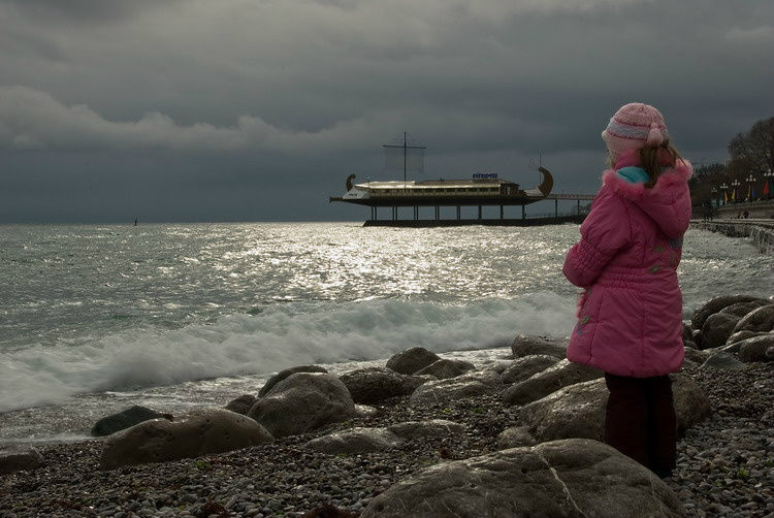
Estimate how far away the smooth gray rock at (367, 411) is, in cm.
680.5
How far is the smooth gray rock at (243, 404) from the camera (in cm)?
739.5
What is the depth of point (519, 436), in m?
4.512
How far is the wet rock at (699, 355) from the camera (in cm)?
821.5
